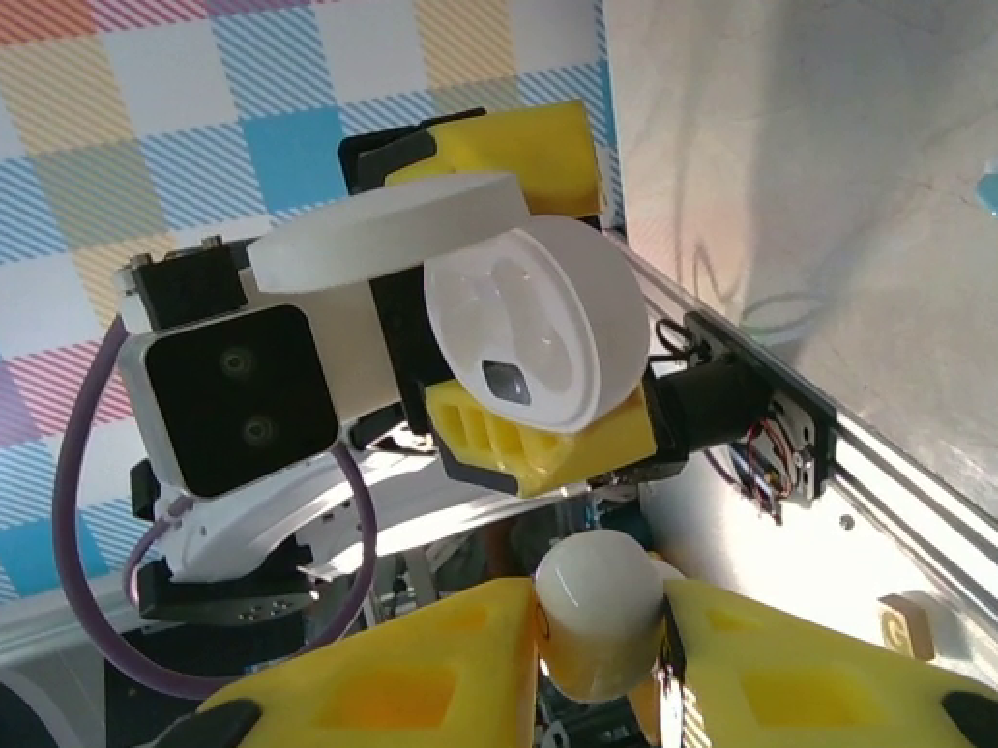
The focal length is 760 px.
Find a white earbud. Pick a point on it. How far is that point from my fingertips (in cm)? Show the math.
Where the fingertips would meet: at (596, 617), depth ≈ 9.3 cm
White earbud: at (600, 609), depth ≈ 8.1 cm
Forward = object depth - fingertip depth = 8.1 - 9.3 = -1.2 cm
Right of the fingertips ≈ 0.0 cm
Down from the fingertips ≈ -0.5 cm
Total distance = sqrt(forward^2 + right^2 + down^2) = sqrt((-1.2)^2 + 0.0^2 + (-0.5)^2) = 1.3 cm
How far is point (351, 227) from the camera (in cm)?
10.6
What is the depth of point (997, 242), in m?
0.319
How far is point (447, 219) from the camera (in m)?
0.109
